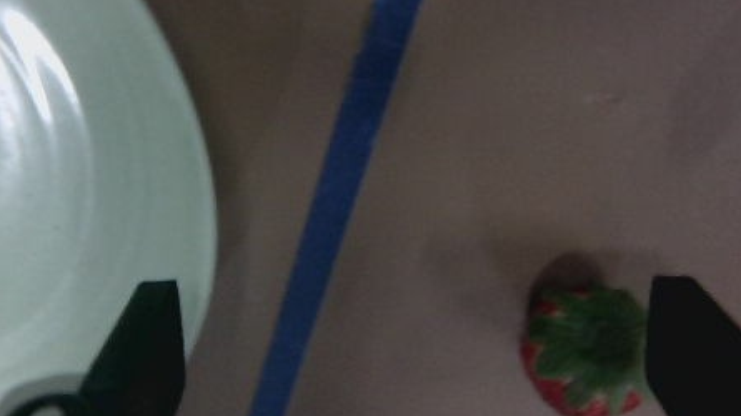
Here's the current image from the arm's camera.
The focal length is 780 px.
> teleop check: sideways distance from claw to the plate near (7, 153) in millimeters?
left: 84
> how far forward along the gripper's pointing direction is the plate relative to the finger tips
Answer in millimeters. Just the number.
7
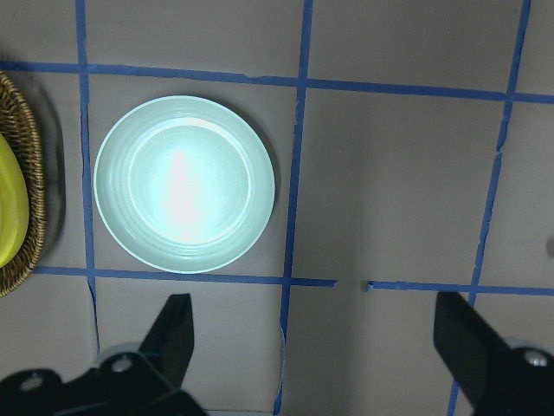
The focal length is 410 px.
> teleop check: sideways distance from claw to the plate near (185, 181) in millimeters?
left: 130
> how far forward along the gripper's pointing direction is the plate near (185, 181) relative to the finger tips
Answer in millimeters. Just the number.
307
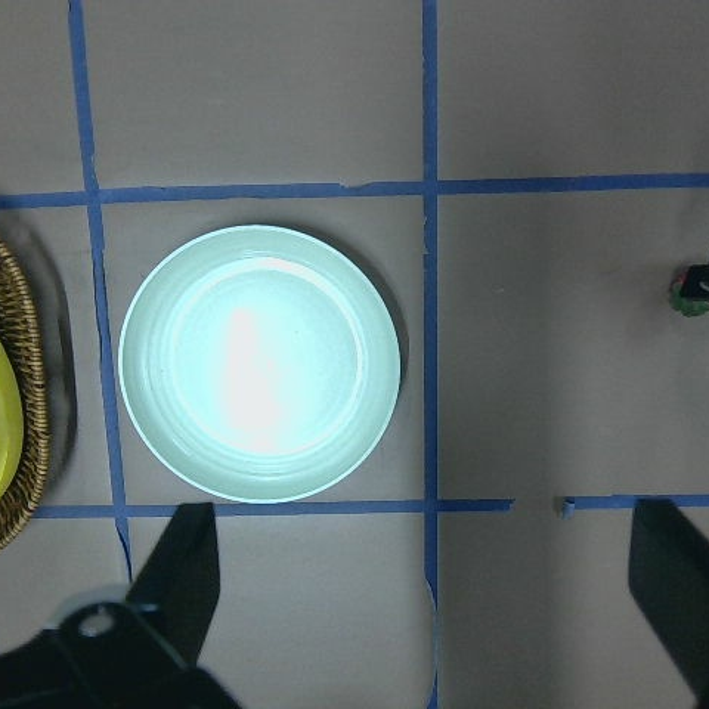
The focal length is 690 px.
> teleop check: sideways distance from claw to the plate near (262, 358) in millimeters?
left: 100
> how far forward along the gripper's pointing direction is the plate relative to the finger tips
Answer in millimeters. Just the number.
337
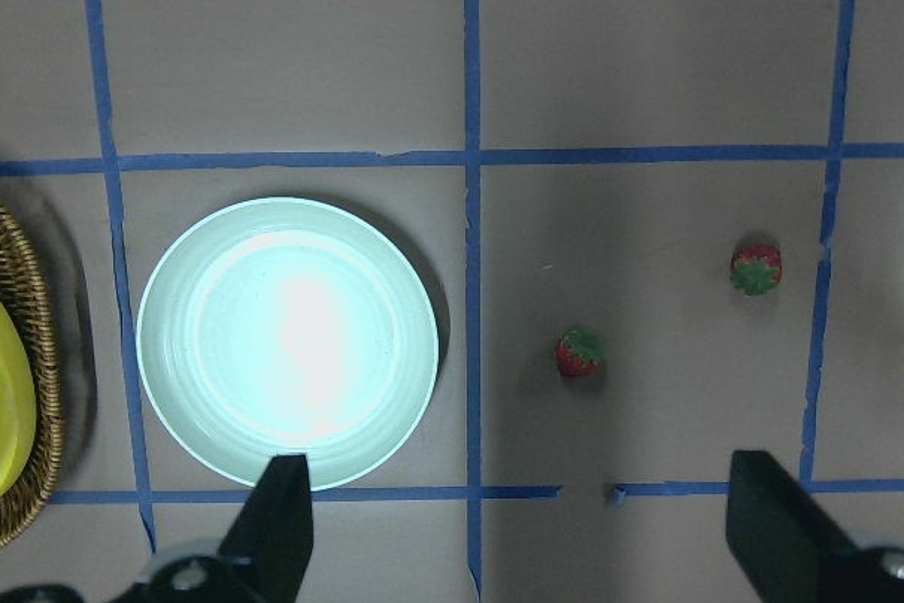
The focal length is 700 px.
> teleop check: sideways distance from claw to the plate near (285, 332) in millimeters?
left: 142
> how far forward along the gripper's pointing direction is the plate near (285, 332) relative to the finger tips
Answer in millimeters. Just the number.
307
